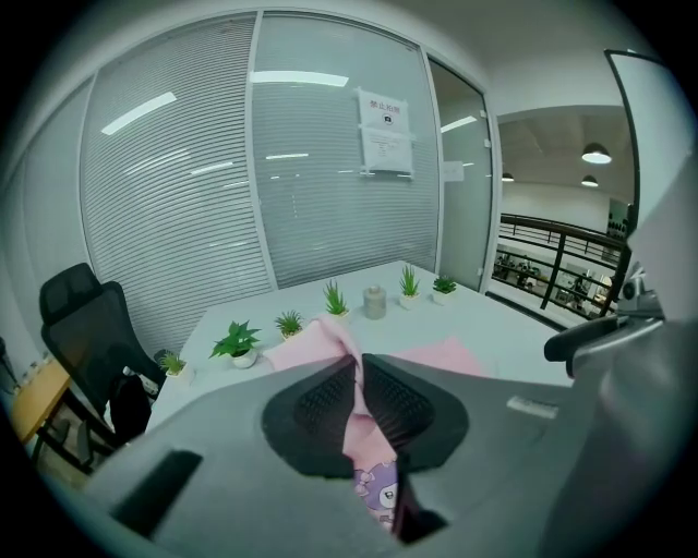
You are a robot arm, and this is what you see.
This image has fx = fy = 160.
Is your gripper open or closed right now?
It is closed, with its black fingertips pinching some fabric.
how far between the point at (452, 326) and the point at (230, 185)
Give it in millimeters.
947
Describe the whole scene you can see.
You are holding pink fabric over a white table with a row of small potted plants and a grey jar on it. Behind the table is a glass partition with blinds and posted paper signs, and a black office chair stands to the left. On the right, past the glass, there is a railing overlooking another area with hanging lamps.
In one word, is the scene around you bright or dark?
Bright
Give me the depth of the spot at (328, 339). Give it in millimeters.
114
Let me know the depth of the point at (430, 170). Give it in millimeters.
903
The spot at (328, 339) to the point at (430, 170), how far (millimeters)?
1185
